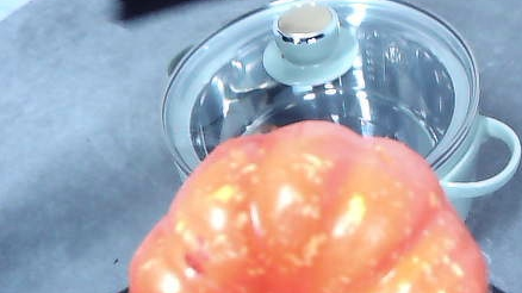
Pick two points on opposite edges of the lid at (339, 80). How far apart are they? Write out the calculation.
Real size: about 24.8 cm
Edge pixels: (168, 85), (477, 77)
Apparent size = sqrt((477 - 168)^2 + (85 - 77)^2) = 309 px
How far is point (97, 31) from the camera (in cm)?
75.1
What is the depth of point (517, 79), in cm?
58.5
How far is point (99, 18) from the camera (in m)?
0.771
